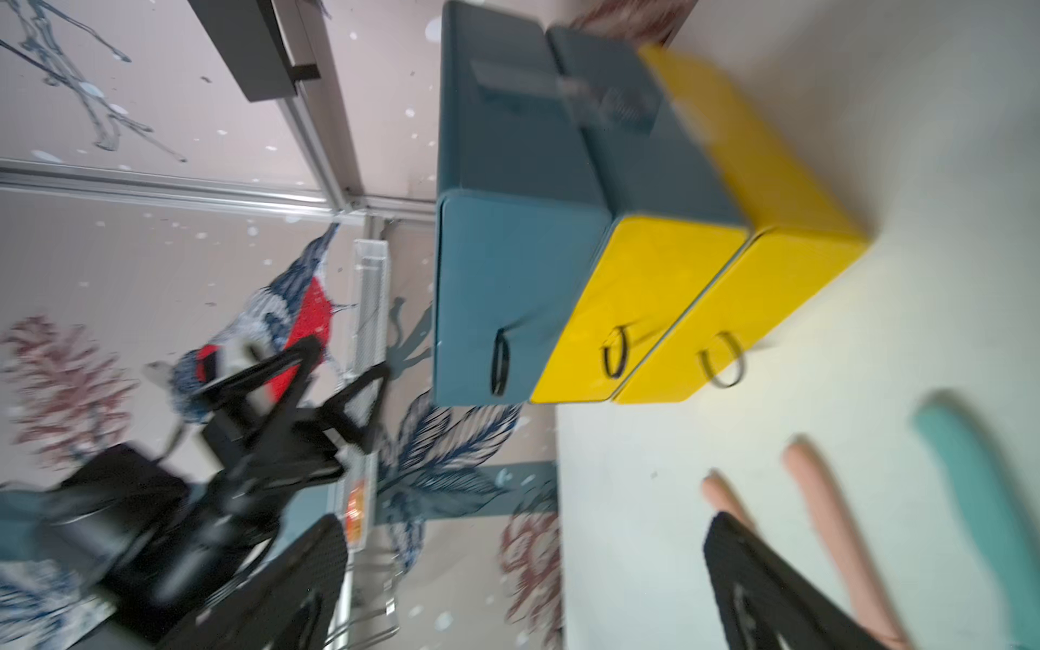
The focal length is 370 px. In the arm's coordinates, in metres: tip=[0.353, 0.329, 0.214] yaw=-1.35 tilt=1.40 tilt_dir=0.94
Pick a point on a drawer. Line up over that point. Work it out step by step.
Drawer: pixel (494, 297)
Going straight down, the gripper lands at: (1020, 514)
Gap right in the image ≈ -0.064 m
Gap up in the image ≈ 0.090 m
Image right, in the arm's axes = (cos(yaw), sin(yaw)) = (cos(-1.35), sin(-1.35)) = (0.219, -0.976)
Image up, in the arm's axes = (-sin(yaw), cos(yaw)) = (0.976, 0.219)
Move = gap right * image right + gap up * image up = -0.064 * (0.219, -0.976) + 0.090 * (0.976, 0.219) = (0.074, 0.082) m
New position = tip + move = (0.353, 0.329) + (0.074, 0.082) = (0.427, 0.411) m
Length of the move = sqrt(0.074^2 + 0.082^2) = 0.110 m
Lined up to begin with (within 0.02 m)? 0.110 >= 0.02, so no
